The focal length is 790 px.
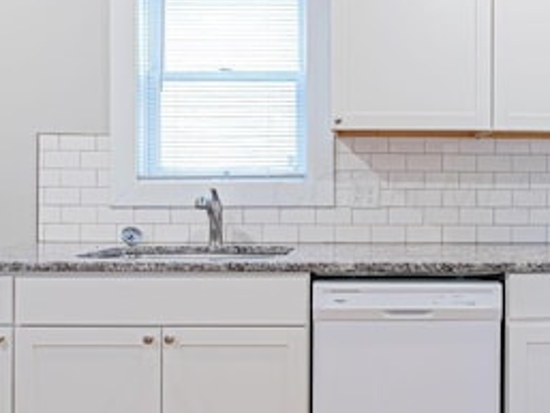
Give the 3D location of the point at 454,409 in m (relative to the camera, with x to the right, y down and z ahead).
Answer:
(0.56, 0.63, 2.42)

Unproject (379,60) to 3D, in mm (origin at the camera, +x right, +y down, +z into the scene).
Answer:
(370, -511, 2740)

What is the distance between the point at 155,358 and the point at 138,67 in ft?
4.08

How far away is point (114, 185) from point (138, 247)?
0.27m

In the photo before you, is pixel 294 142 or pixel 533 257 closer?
pixel 533 257

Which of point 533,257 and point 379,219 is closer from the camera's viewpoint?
point 533,257

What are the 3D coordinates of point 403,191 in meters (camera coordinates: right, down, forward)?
(0.52, -0.06, 3.13)

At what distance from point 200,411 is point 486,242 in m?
1.30

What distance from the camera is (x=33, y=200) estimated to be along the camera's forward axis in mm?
3343

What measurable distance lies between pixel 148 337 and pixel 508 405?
1140 millimetres

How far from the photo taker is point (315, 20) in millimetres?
3118

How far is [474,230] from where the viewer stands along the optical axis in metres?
3.10

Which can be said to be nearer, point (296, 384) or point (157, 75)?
point (296, 384)

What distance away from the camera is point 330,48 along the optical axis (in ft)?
9.78

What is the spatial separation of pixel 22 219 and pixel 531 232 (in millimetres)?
2039

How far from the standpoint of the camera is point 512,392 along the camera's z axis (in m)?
2.41

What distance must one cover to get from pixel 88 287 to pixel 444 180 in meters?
1.39

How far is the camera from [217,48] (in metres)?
3.23

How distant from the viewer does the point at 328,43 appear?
10.2ft

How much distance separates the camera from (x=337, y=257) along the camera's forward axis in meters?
2.59

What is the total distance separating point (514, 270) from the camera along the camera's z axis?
239 centimetres
